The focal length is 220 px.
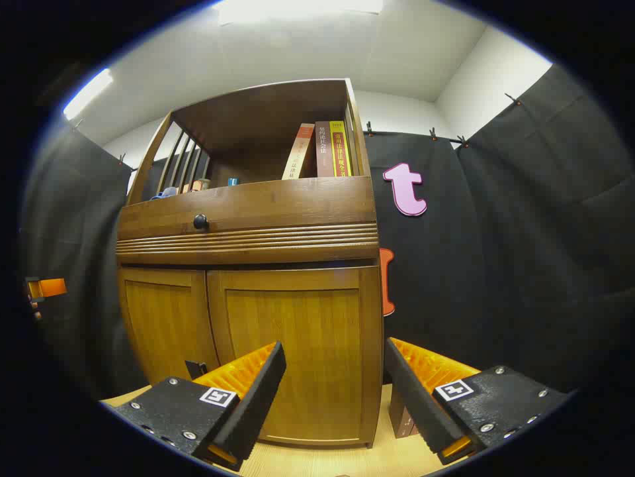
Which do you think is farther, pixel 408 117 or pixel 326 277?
pixel 408 117

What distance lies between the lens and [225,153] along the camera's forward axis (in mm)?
792

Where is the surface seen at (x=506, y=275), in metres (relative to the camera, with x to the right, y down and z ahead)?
(0.804, 0.173, 0.622)

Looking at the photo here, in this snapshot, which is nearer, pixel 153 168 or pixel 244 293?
pixel 244 293

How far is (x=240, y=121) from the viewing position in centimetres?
60.3

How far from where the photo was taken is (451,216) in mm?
820

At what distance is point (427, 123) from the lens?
5.225ft

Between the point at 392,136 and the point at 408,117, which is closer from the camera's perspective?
the point at 392,136

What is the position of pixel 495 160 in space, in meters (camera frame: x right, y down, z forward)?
(0.834, -0.427, 0.667)

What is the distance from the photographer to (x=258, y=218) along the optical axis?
12.71 inches

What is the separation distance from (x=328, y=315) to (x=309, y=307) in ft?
0.104

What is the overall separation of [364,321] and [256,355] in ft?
0.685

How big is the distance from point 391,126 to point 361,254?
1.847 metres

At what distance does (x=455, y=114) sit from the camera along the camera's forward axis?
4.539 feet

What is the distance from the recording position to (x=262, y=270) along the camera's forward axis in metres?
0.314

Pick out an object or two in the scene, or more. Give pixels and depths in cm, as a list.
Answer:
- cabinet [247, 265]: 31.8 cm
- book [336, 148]: 51.8 cm

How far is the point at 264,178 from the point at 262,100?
1.140 feet

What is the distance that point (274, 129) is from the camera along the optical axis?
2.185 feet
